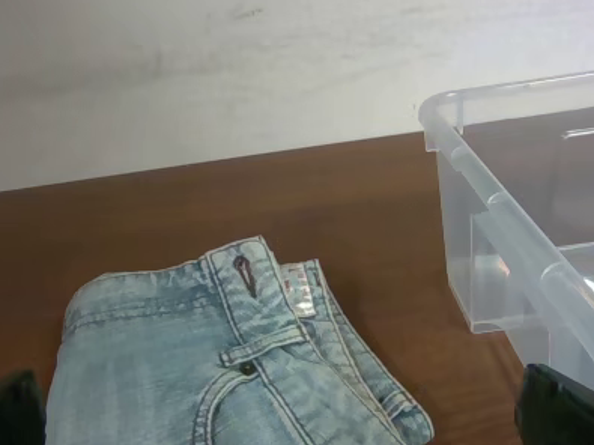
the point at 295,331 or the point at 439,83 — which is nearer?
the point at 295,331

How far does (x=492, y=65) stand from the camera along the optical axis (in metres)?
0.577

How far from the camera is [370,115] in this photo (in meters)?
0.603

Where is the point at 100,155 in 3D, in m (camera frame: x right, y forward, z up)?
(-0.253, 0.618, 0.086)

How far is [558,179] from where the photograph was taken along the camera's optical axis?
348mm

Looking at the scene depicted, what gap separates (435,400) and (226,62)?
0.435m

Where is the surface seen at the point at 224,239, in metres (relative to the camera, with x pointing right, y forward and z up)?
(-0.069, 0.463, -0.016)

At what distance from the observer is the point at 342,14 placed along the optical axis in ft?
1.781

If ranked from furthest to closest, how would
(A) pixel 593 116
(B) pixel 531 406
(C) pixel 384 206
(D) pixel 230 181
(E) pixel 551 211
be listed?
(D) pixel 230 181
(C) pixel 384 206
(E) pixel 551 211
(A) pixel 593 116
(B) pixel 531 406

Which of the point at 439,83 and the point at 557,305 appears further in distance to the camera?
the point at 439,83

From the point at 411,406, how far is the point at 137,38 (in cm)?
48.6

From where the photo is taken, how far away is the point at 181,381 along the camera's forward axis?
26.9 centimetres

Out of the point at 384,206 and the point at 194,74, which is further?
the point at 194,74

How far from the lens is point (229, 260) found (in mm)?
312

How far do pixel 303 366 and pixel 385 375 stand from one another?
48 mm

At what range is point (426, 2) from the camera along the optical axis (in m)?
0.540

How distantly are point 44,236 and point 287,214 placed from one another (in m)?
0.269

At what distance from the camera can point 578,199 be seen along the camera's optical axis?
1.173 ft

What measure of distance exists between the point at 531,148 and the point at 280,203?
0.250 metres

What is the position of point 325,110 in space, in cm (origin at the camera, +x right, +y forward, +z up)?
(3.4, 59.8, 13.7)

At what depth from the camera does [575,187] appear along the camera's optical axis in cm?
35.2

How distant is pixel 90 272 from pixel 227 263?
203 mm

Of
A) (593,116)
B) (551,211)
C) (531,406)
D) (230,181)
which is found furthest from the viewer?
(230,181)
